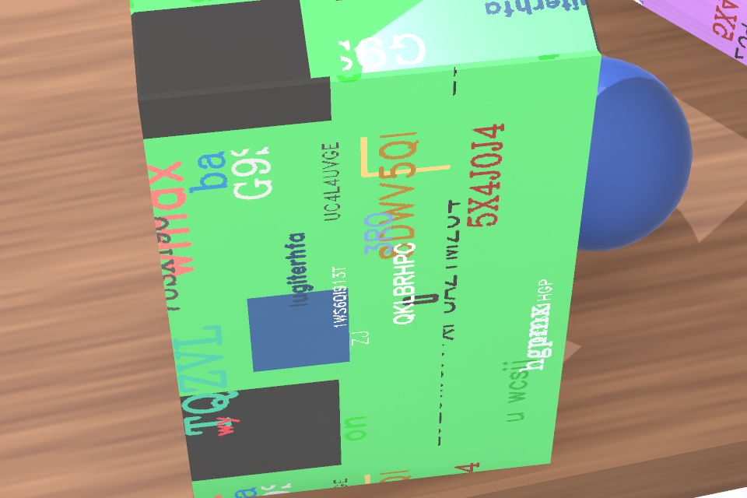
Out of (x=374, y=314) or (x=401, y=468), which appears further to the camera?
(x=401, y=468)

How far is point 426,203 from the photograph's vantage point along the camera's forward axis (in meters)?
0.460

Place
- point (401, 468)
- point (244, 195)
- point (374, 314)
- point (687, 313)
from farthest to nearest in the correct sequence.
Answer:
point (687, 313), point (401, 468), point (374, 314), point (244, 195)

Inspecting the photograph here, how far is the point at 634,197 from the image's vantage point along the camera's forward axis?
1.844 feet

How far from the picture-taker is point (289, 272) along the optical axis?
47.4 centimetres

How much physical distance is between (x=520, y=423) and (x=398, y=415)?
33 mm

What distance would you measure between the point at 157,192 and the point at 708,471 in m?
0.198

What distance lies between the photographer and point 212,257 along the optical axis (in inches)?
18.33

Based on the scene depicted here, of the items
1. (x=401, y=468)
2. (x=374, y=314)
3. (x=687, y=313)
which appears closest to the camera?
(x=374, y=314)

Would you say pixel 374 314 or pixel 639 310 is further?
pixel 639 310

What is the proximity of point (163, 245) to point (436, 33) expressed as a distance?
0.077 m

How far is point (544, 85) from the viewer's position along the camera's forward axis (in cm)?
43.3

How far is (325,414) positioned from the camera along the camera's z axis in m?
0.523

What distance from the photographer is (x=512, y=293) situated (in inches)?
19.35

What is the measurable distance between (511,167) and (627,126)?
11.3 cm

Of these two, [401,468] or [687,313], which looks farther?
[687,313]

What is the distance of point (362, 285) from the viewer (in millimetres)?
481

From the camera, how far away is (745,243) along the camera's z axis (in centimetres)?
59.9

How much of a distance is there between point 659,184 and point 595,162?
19 millimetres

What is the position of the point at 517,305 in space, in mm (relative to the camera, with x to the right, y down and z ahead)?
(33, 13, 496)

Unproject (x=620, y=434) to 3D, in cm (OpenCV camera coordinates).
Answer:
(6.5, 4.9, 56.3)

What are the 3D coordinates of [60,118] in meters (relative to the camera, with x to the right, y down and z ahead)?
(-0.091, -0.038, 0.626)

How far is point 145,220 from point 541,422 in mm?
135
